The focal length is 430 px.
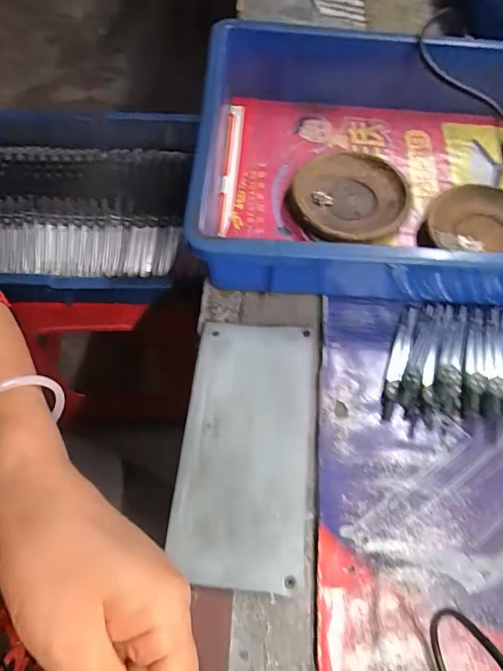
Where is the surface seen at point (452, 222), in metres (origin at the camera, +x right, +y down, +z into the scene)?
(0.197, -0.109, 0.423)

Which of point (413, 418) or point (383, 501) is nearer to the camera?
point (383, 501)

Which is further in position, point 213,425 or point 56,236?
point 56,236

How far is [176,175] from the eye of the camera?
60.1 cm

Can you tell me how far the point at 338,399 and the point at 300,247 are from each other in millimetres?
125

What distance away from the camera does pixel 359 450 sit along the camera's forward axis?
33.0 cm

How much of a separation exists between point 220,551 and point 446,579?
15.9 centimetres

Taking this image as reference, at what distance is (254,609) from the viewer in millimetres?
279

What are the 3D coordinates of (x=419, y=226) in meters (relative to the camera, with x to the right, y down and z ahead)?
(0.166, -0.106, 0.428)

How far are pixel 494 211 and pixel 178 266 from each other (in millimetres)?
340

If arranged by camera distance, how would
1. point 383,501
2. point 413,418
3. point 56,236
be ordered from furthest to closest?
point 56,236 > point 413,418 > point 383,501

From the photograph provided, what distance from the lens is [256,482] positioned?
1.014ft

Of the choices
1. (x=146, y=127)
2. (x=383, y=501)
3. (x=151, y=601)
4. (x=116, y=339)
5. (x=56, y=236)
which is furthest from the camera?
(x=116, y=339)

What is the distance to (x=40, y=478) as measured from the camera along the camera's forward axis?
19.4 centimetres

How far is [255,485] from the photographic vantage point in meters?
0.308

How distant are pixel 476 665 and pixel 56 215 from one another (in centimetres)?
59.3

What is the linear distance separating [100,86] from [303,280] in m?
1.425

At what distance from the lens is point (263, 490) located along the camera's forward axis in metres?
0.307

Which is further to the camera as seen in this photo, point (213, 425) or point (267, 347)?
point (267, 347)

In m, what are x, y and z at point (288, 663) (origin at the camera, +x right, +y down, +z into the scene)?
(0.024, 0.212, 0.265)

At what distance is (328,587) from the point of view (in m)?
0.282

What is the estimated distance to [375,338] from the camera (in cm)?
37.7

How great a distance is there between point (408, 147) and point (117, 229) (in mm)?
351
